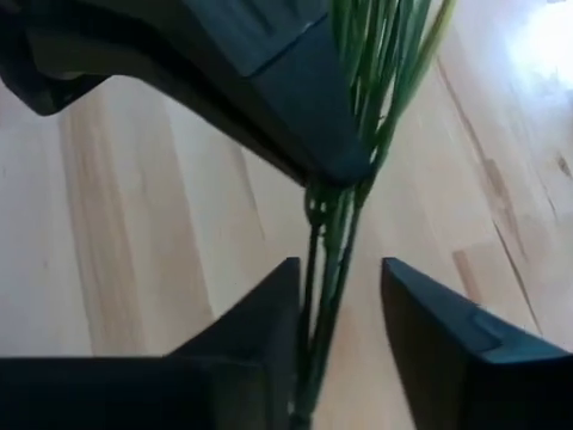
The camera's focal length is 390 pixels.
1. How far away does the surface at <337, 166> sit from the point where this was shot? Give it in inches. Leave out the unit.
3.7
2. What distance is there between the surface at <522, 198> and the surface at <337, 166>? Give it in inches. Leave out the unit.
10.7
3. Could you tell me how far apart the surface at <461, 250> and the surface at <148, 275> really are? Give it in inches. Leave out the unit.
8.8
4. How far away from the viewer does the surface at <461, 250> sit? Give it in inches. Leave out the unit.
11.2
